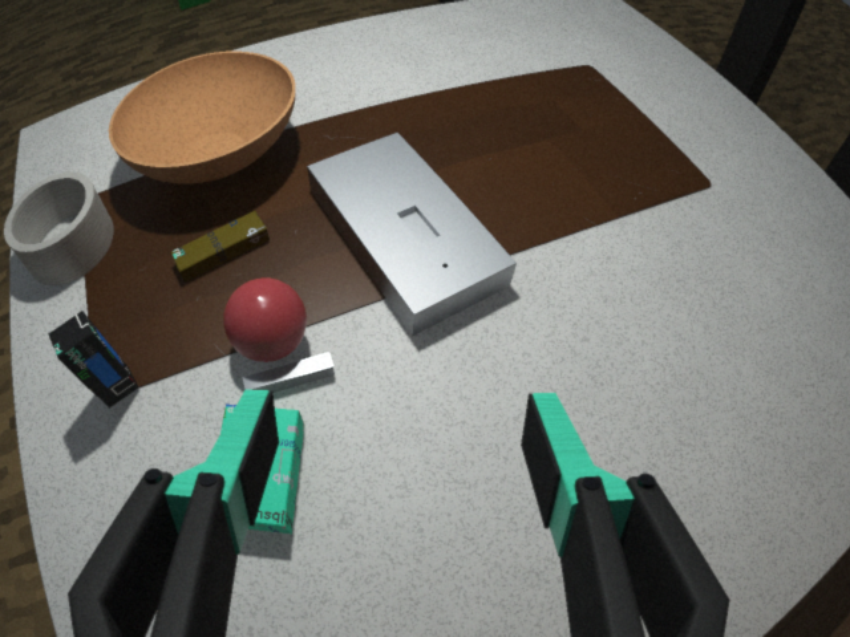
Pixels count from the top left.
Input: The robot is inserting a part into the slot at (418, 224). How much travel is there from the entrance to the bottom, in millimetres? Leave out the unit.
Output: 6
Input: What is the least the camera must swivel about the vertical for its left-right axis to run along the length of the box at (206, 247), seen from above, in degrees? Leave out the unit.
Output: 35
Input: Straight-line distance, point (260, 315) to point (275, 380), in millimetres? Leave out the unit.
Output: 49
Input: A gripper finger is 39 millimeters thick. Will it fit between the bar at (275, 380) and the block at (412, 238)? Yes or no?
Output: yes
